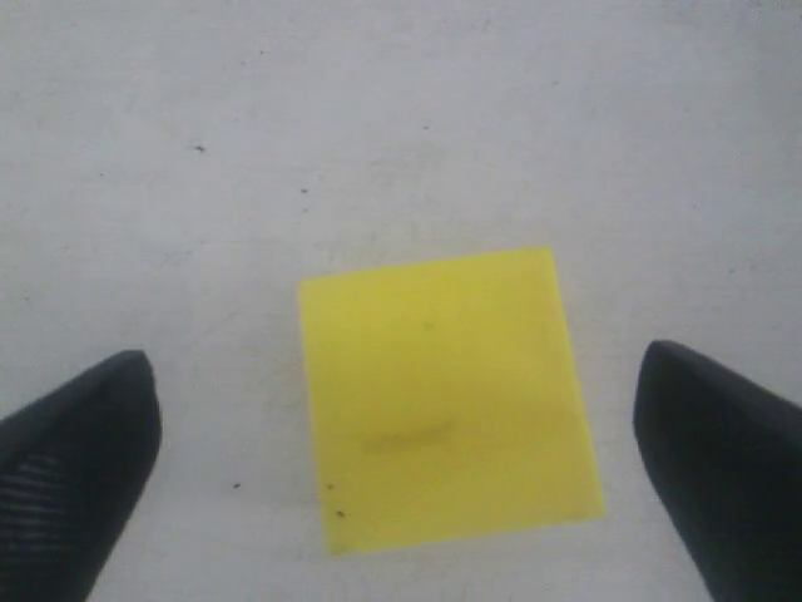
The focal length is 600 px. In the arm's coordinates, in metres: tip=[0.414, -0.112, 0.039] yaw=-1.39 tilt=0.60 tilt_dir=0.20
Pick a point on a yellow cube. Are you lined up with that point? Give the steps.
Yellow cube: at (449, 425)
Spot straight below the gripper: (389, 416)
Gap right in the picture ≈ 0.014 m
Gap up in the picture ≈ -0.002 m
Picture right, in the arm's axes = (cos(yaw), sin(yaw)) = (cos(-1.39), sin(-1.39)) = (0.180, -0.984)
Picture up, in the arm's axes = (-sin(yaw), cos(yaw)) = (0.984, 0.180)
Move = gap right × picture right + gap up × picture up = 0.014 × (0.180, -0.984) + (-0.002) × (0.984, 0.180) = (0.001, -0.014) m
Goal = tip + move = (0.414, -0.112) + (0.001, -0.014) = (0.415, -0.126) m
Length of the move = √(0.001² + (-0.014)²) = 0.014 m
Lined up (within 0.02 m)? 0.014 < 0.02, so yes
